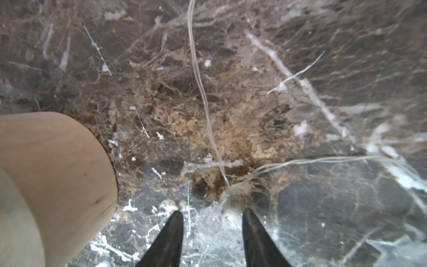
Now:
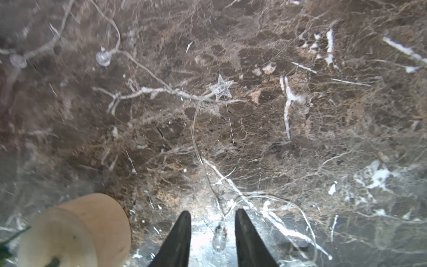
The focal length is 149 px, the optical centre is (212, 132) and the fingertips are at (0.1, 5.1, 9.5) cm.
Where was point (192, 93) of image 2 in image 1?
out of view
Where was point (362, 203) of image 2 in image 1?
out of view
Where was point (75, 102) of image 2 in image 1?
out of view
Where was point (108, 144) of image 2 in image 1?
[47, 13]
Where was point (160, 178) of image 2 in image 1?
[158, 81]
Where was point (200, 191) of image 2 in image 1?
[238, 105]
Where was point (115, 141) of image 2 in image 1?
[61, 7]
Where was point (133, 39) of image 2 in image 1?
out of view
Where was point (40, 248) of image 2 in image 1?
out of view
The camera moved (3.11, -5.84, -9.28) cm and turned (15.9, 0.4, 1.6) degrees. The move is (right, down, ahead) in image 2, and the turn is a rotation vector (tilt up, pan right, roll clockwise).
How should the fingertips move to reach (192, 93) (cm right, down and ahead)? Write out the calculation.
Same point in image 1: out of view, so can't triangulate
Depth by eye ≈ 19.8 cm
Right of the camera ≈ -2.6 cm
Down from the camera ≈ -4.8 cm
From the fingertips = (right, down, depth) − fingertips = (-2.6, -4.8, 19.8) − (0.1, 5.1, 9.5) = (-2.7, -9.9, 10.3) cm
If I closed now, would that point be between the fingertips? no
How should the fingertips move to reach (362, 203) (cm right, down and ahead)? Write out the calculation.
Same point in image 1: out of view, so can't triangulate
Depth by eye ≈ 15.9 cm
Right of the camera ≈ 16.0 cm
Down from the camera ≈ 7.1 cm
From the fingertips = (right, down, depth) − fingertips = (16.0, 7.1, 15.9) − (0.1, 5.1, 9.5) = (15.9, 2.0, 6.4) cm
If I closed now, would that point be between the fingertips? no
